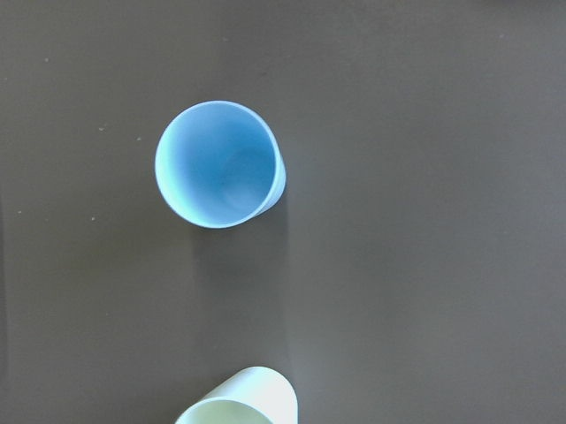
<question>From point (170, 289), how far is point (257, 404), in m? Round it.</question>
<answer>Best guess: 0.13m.</answer>
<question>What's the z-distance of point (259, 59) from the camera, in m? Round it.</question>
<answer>Its depth is about 0.33m.</answer>
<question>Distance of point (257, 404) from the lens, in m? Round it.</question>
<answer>0.24m from the camera.</answer>
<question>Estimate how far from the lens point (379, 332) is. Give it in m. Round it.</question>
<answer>Close to 0.30m.</answer>
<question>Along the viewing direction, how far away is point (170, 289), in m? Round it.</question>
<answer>Point (170, 289) sits about 0.33m away.</answer>
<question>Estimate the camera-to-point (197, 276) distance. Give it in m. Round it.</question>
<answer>It's roughly 0.33m from the lens.</answer>
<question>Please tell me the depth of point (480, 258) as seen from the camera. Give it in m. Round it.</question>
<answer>The camera is 0.29m from point (480, 258).</answer>
